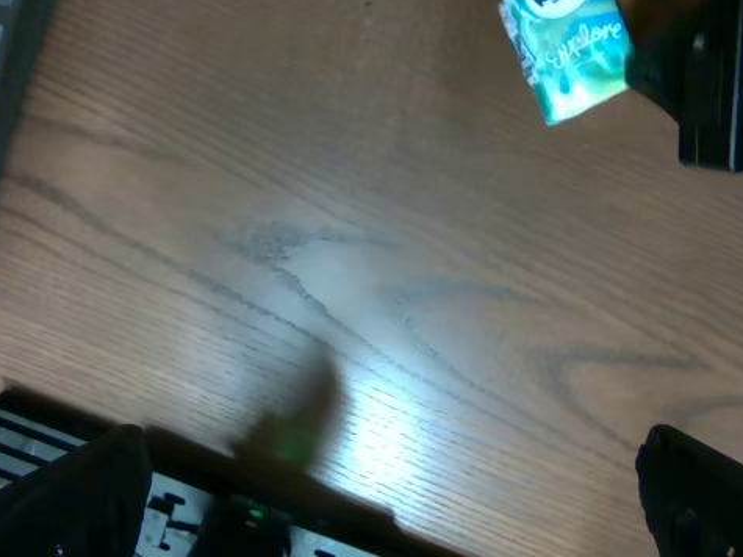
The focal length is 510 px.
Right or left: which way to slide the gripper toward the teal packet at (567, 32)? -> right
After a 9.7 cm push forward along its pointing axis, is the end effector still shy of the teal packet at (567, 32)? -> Yes.
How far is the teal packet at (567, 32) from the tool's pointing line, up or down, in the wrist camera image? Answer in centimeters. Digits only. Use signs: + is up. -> 7.1
